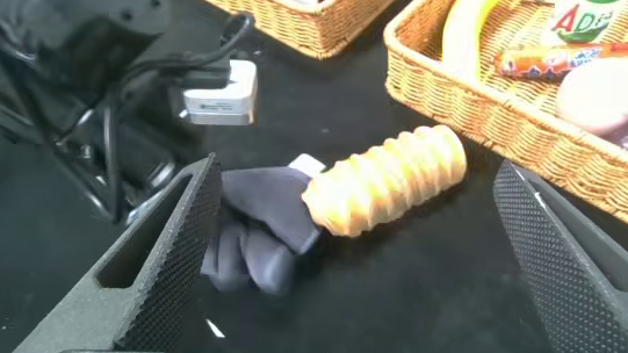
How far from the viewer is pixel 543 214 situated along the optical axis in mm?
92

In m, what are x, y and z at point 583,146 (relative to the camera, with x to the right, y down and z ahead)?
(0.193, -0.021, 0.261)

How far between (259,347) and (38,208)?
29.6cm

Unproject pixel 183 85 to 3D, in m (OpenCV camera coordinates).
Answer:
(-0.080, -0.056, 0.237)

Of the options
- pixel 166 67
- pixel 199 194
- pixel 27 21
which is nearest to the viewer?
pixel 199 194

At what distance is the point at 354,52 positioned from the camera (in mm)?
435

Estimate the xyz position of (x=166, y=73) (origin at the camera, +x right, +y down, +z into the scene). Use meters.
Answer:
(-0.090, -0.063, 0.236)

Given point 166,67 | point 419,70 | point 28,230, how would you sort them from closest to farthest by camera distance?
1. point 166,67
2. point 419,70
3. point 28,230

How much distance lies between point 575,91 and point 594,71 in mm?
20

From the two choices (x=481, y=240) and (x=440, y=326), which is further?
(x=481, y=240)

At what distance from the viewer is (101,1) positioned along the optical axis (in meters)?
0.19

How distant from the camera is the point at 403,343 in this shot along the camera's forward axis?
0.890 feet

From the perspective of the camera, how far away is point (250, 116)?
0.25 meters

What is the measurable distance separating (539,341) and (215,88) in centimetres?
27.8

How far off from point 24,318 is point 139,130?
0.776ft

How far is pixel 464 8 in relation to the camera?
14.73 inches

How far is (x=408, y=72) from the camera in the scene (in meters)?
0.35

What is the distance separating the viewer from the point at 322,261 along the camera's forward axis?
0.32m

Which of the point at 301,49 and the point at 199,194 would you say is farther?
the point at 301,49

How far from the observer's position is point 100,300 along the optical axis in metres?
0.08

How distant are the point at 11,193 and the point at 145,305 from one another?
0.46m

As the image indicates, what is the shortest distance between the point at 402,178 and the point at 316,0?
22.7 cm

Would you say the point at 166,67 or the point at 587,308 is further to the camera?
the point at 166,67
